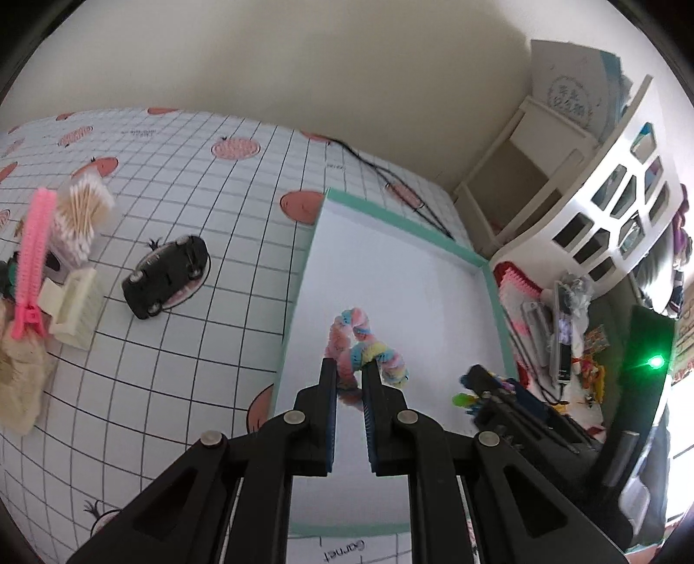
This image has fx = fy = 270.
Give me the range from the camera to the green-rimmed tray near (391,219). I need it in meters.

0.290 m

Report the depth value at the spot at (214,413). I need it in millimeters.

143 mm

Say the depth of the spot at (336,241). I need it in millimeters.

261 mm

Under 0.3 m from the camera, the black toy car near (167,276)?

Yep

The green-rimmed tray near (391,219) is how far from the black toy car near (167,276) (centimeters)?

23.3 cm

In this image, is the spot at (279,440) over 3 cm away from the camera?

Yep

